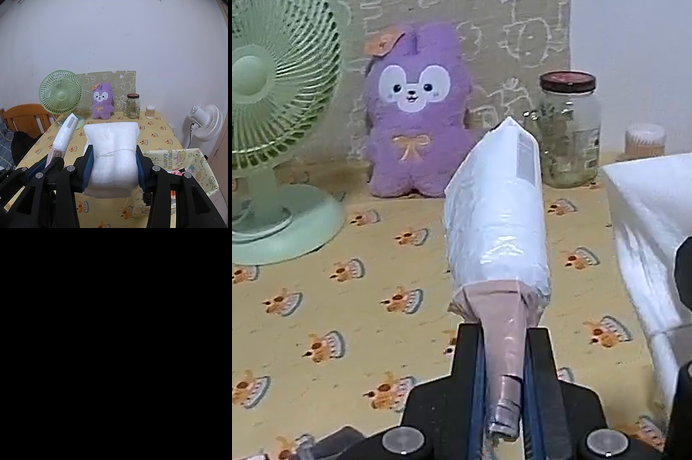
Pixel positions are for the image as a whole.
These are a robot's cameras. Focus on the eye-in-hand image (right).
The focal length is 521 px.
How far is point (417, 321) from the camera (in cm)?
44.2
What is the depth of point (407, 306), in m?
0.461
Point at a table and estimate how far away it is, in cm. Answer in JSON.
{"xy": [288, 291], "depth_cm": 47.9}
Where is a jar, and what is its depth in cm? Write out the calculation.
Location: (568, 131)
Edge pixels: (568, 70), (568, 187)
Size in the image = 187 − 70 = 117 px
Real size ≈ 15.3 cm
Distance from the camera = focal length × real size ÷ size in the image = 521 × 15.3 ÷ 117 = 68.1 cm
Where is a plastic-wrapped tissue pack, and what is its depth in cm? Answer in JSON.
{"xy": [499, 206], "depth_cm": 13.5}
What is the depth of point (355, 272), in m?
0.510
